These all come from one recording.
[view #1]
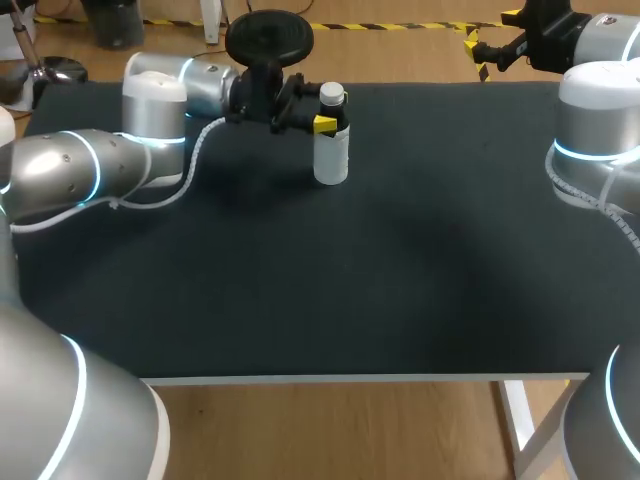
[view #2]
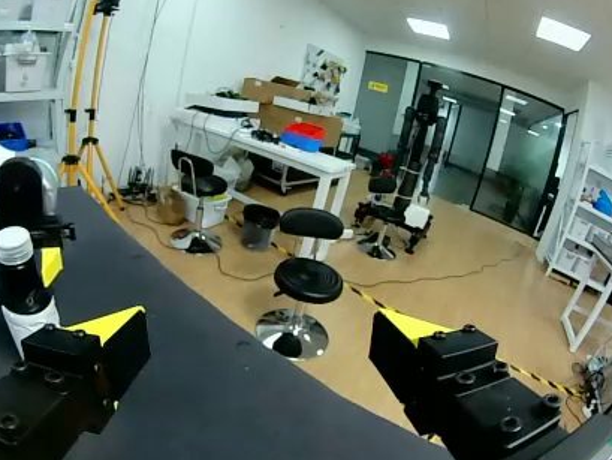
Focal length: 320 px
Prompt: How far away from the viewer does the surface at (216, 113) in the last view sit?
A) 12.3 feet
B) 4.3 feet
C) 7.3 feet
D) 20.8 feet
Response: C) 7.3 feet

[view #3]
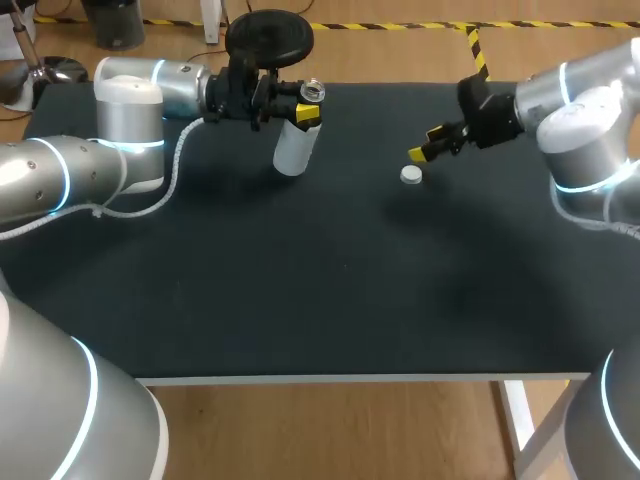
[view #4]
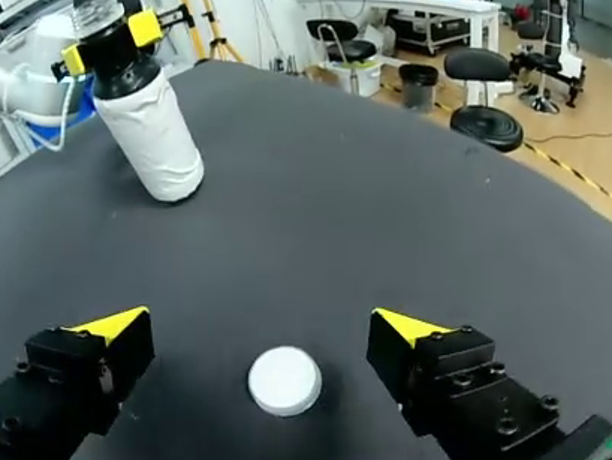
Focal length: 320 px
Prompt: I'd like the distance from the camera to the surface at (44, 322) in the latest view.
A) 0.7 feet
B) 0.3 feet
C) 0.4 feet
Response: A) 0.7 feet

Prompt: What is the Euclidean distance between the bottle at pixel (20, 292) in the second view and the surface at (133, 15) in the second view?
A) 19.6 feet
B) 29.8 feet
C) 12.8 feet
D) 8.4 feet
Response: D) 8.4 feet

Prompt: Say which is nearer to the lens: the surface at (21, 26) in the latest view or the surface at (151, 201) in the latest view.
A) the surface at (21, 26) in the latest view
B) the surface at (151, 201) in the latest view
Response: B) the surface at (151, 201) in the latest view

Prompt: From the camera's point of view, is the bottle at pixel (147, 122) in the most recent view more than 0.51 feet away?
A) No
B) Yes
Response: B) Yes

